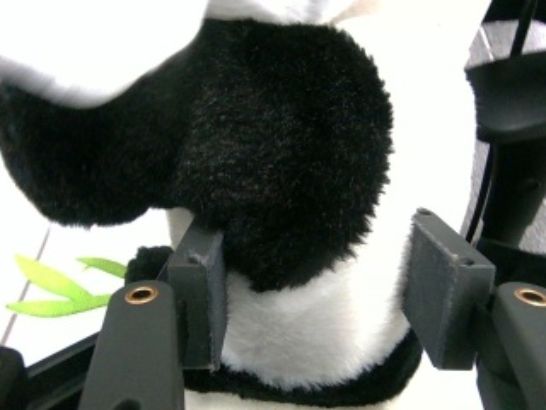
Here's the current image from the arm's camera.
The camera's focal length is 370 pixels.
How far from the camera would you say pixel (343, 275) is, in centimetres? Roughly 10.6 cm
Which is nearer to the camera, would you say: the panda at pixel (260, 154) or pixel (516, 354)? Pixel (516, 354)
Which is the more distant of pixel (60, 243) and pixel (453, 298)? Pixel (60, 243)
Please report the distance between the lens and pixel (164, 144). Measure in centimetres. Roughly 8.4 cm
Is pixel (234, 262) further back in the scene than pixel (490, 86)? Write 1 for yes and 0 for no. 0
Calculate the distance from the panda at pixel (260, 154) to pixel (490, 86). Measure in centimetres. Roughly 33.7 cm
